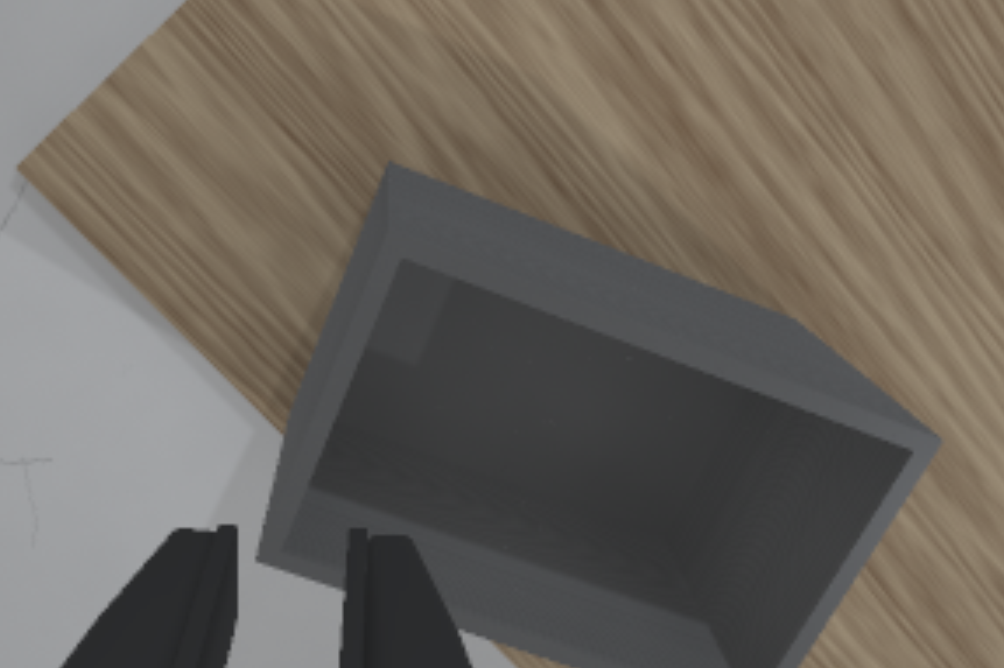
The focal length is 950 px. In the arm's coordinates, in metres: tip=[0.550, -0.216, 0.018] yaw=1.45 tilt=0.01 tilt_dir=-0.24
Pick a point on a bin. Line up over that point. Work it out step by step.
Bin: at (589, 452)
Where the gripper would land: (317, 423)
Error right in the image: about 0.063 m
Error up in the image: about -0.035 m
Image right, in the arm's axes = (cos(yaw), sin(yaw)) = (cos(1.45), sin(1.45)) = (0.121, 0.993)
Image up, in the arm's axes = (-sin(yaw), cos(yaw)) = (-0.993, 0.121)
Move = error right * image right + error up * image up = 0.063 * (0.121, 0.993) + (-0.035) * (-0.993, 0.121) = (0.042, 0.058) m
New position = tip + move = (0.550, -0.216) + (0.042, 0.058) = (0.592, -0.158) m
Distance to move = sqrt(0.042^2 + 0.058^2) = 0.072 m
Already lined up (within 0.02 m)? 0.072 >= 0.02, so no
